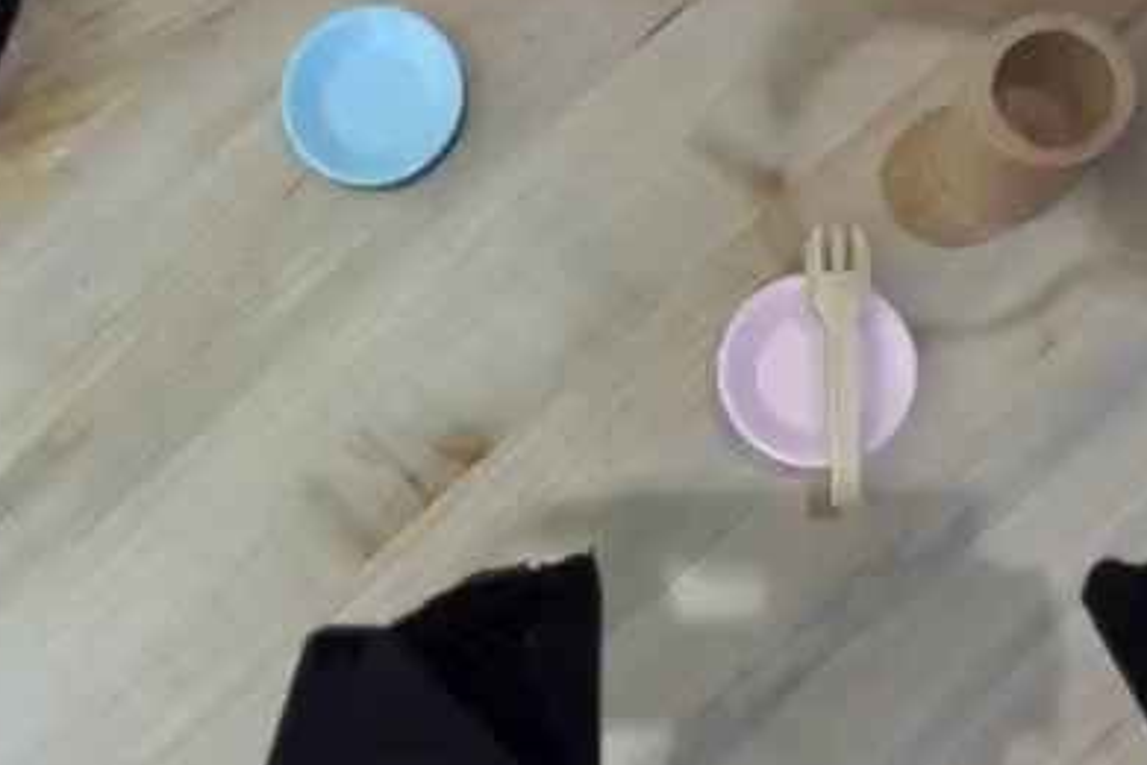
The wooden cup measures 54 millimetres across.
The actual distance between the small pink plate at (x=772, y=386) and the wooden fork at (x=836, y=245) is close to 64 millimetres.
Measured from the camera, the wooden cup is 394 millimetres away.
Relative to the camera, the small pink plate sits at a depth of 440 millimetres.
